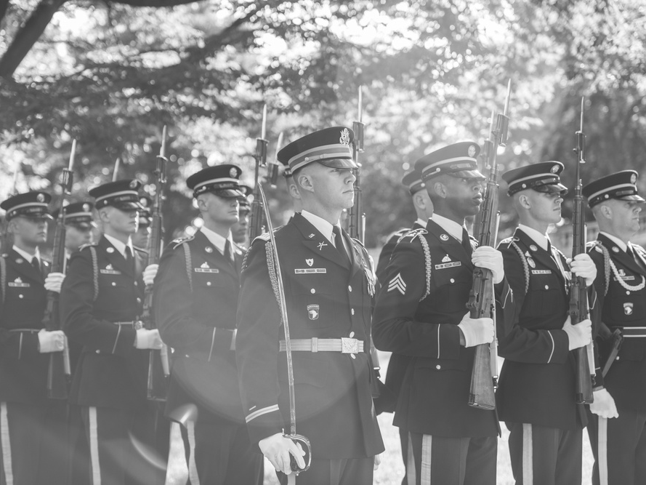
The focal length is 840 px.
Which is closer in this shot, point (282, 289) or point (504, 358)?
point (282, 289)

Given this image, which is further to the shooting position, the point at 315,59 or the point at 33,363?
the point at 315,59

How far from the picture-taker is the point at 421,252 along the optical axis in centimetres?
438

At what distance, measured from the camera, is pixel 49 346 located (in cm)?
614

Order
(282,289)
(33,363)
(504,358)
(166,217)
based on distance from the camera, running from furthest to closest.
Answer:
1. (166,217)
2. (33,363)
3. (504,358)
4. (282,289)

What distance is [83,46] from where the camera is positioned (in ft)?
40.0

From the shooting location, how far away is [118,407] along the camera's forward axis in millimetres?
5878

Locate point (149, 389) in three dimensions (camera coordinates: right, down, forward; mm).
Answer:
(-1216, 1028, 5852)

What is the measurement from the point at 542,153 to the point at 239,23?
48.1 ft

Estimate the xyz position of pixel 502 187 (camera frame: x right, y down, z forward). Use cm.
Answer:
(463, -143, 2162)

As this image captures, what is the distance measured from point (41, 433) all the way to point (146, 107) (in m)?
4.64

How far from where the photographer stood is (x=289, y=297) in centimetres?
383

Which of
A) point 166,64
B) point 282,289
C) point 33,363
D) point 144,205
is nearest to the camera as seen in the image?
point 282,289

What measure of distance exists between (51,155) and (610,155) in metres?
12.2

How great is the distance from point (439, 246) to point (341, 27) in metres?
5.74

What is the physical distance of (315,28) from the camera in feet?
30.5

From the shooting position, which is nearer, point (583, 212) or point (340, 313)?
point (340, 313)

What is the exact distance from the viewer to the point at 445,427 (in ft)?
13.8

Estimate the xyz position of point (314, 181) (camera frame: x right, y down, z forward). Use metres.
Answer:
(-0.04, -0.29, 4.00)

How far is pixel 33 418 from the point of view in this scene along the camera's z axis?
6.26 m

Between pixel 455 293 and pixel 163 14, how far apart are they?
10.6 meters

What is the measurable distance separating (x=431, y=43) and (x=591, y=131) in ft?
35.3

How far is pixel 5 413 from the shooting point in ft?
20.4
